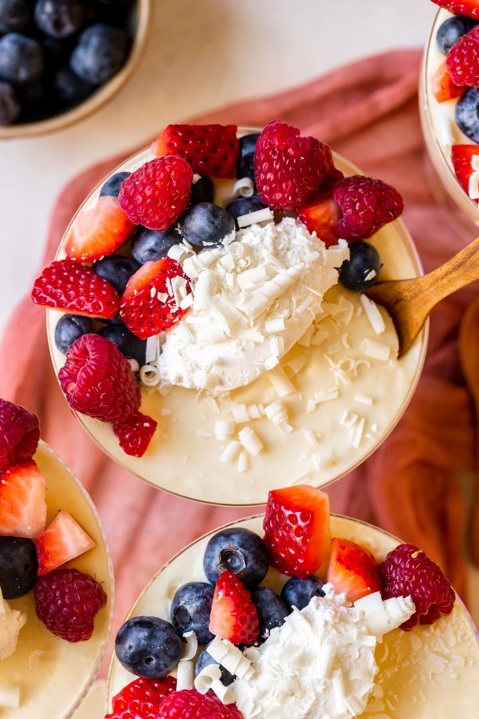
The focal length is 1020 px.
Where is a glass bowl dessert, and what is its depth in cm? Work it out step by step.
Pixel: (262, 376)
Edges: (121, 465), (408, 238)
Apparent size = √((408 - 121)² + (465 - 238)²) = 366 px
Real size ≈ 9.6 cm
Distance from the camera = focal length × real size / apparent size = 1020 × 9.6 / 366 = 26.8 cm
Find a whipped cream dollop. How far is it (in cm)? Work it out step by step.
Pixel: (248, 305)
Edges: (161, 385), (315, 236)
Apparent size = √((315 - 161)² + (385 - 236)²) = 214 px
Real size ≈ 5.3 cm
Distance from the camera = focal length × real size / apparent size = 1020 × 5.3 / 214 = 25.3 cm
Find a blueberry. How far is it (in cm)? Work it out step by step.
Pixel: (148, 647)
Edges: (116, 636), (179, 657)
Apparent size = √((179 - 116)² + (657 - 636)²) = 66 px
Real size ≈ 1.6 cm
Distance from the camera = focal length × real size / apparent size = 1020 × 1.6 / 66 = 24.7 cm
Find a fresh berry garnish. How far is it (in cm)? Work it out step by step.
Pixel: (297, 530)
Edges: (298, 485), (298, 576)
Apparent size = 576 - 485 = 91 px
Real size ≈ 2.2 cm
Distance from the camera = focal length × real size / apparent size = 1020 × 2.2 / 91 = 24.7 cm
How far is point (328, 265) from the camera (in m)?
0.256
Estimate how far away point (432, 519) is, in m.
0.327
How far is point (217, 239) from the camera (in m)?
0.253
